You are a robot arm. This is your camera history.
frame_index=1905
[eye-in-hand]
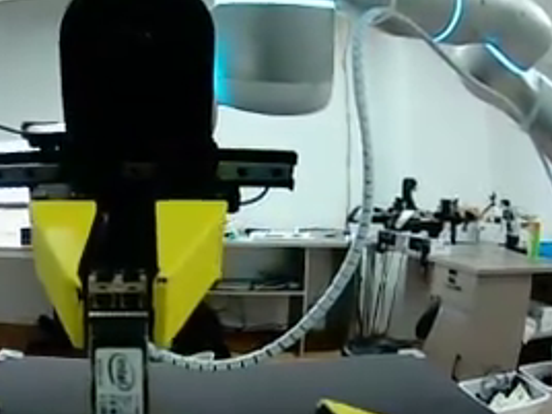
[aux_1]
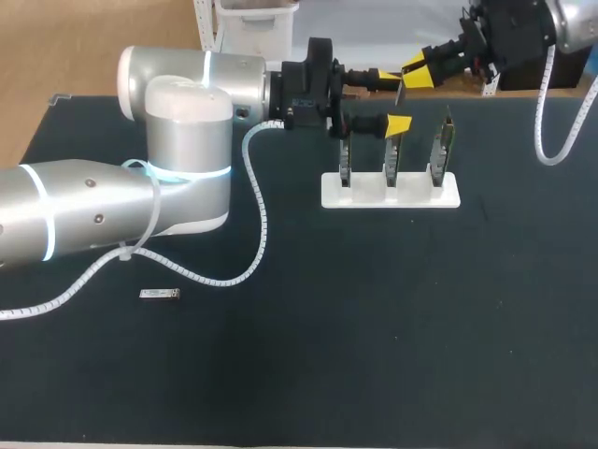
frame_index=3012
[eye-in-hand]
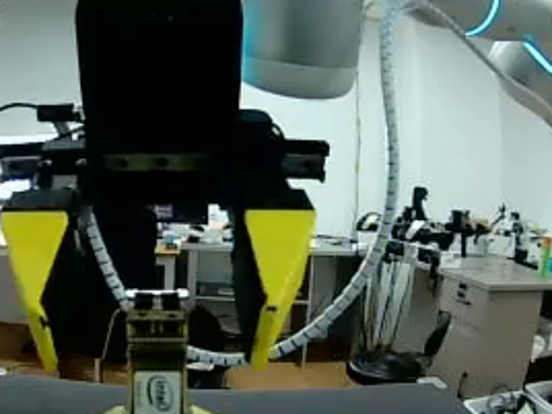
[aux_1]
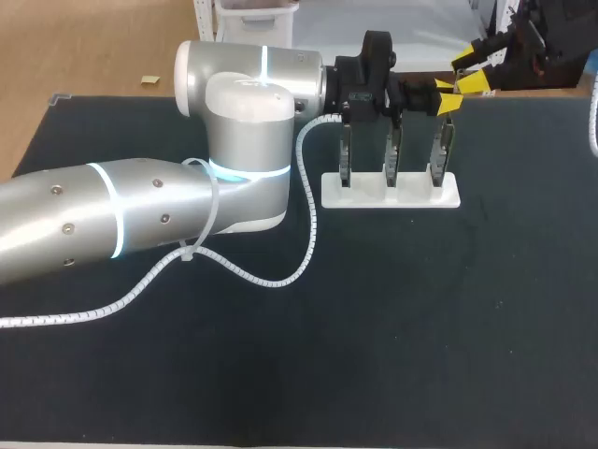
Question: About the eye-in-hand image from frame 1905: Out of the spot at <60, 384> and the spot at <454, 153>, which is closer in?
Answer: The nearer one is the spot at <60, 384>.

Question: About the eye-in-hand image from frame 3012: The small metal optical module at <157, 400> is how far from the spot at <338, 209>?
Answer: Close to 2.95 meters.

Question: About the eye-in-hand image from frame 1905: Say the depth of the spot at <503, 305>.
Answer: Somewhere near 1.83 meters.

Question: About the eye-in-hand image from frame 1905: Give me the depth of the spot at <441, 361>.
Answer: Around 1.89 meters.

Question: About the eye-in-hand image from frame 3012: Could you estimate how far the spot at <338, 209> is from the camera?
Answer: That's 3.01 meters.

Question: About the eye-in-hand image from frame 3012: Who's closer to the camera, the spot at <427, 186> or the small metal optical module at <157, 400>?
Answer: The small metal optical module at <157, 400> is the nearer one.

